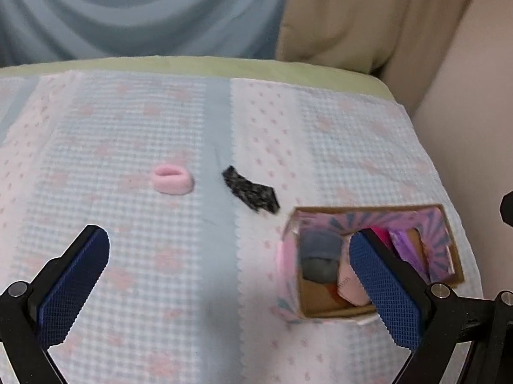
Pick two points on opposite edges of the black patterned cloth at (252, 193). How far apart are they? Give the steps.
Actual span ≈ 12.8 cm
Edge pixels: (222, 177), (279, 208)
Span in the image = √((279 − 222)² + (208 − 177)²) = 65 px
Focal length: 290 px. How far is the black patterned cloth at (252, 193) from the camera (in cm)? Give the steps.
Distance from the camera = focal length × actual span ÷ span in the image = 290 × 12.8 ÷ 65 = 57.1 cm
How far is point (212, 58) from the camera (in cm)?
88.3
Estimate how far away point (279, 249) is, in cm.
46.7
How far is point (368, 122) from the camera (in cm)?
73.6
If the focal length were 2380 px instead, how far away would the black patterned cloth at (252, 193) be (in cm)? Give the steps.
Distance from the camera = focal length × actual span ÷ span in the image = 2380 × 12.8 ÷ 65 = 468.7 cm
